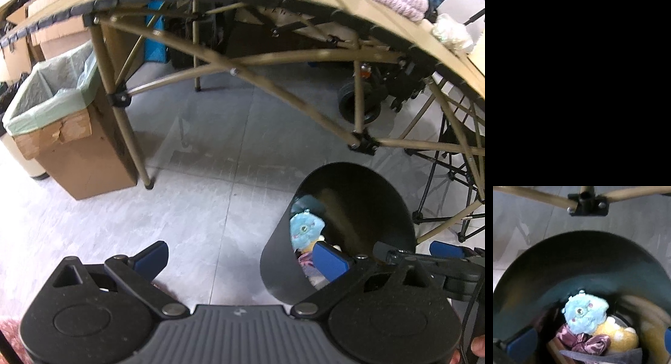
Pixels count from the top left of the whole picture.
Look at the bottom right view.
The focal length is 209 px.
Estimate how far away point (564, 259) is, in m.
0.32
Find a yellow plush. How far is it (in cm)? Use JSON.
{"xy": [623, 339], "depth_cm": 41.8}
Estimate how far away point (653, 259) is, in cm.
24.5
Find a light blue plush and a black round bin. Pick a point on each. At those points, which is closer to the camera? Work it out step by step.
Light blue plush: pixel (585, 314), depth ≈ 40.7 cm
Black round bin: pixel (584, 268), depth ≈ 35.0 cm
Compare the depths: 35.0 < 40.7
Answer: black round bin
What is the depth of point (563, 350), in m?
0.39
